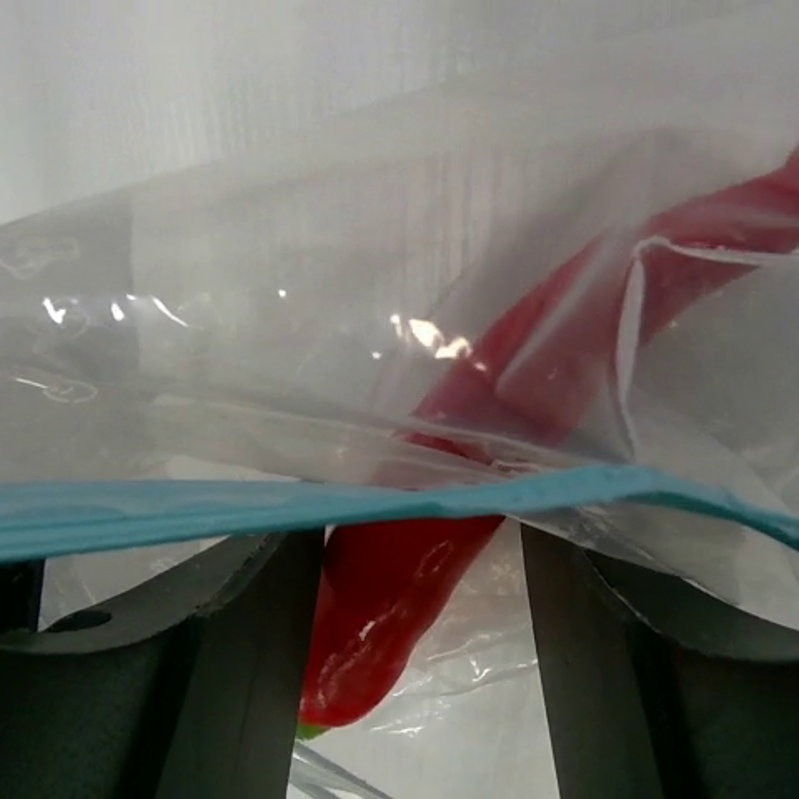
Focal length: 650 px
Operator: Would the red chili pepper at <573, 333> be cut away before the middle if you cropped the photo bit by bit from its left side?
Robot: No
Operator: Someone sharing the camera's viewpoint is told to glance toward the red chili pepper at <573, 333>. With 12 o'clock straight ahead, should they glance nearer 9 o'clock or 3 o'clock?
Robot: 3 o'clock
